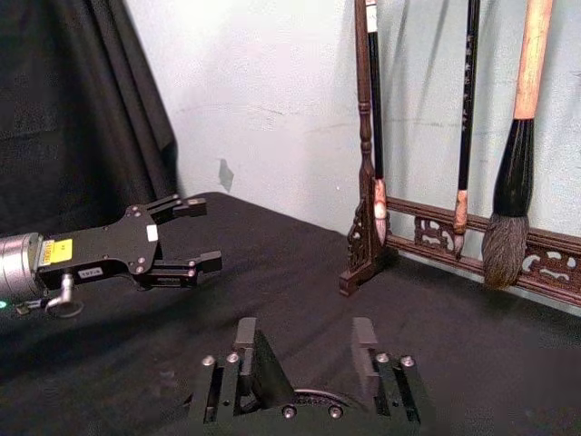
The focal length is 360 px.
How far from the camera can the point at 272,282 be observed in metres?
0.459

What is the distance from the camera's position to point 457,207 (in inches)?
12.19

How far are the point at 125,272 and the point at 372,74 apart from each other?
28.0 centimetres

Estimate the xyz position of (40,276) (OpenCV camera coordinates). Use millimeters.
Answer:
(-202, 48, 289)

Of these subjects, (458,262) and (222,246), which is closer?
(458,262)

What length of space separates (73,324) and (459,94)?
0.507 meters

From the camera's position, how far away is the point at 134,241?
0.309 metres

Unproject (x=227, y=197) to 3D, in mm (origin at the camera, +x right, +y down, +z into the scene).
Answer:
(-134, -45, 788)

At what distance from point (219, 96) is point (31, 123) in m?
0.423

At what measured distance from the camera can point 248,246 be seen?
0.563 m

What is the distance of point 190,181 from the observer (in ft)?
3.162

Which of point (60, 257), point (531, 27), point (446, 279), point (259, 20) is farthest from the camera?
point (259, 20)

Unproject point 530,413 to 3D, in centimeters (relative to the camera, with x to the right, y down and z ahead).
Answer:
(17.5, 14.2, 25.6)

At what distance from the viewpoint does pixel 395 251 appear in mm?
454

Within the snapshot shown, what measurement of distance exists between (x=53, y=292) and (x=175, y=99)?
2.089ft

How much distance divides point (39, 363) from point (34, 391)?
0.042 meters

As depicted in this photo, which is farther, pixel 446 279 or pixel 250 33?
pixel 250 33

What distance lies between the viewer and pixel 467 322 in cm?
34.4

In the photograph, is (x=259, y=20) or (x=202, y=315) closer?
(x=202, y=315)

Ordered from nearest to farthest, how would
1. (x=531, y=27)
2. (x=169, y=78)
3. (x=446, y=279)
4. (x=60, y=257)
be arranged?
(x=531, y=27) < (x=60, y=257) < (x=446, y=279) < (x=169, y=78)

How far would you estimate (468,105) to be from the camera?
0.272 m

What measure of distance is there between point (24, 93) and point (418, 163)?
0.802 m

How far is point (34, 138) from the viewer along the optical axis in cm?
76.4
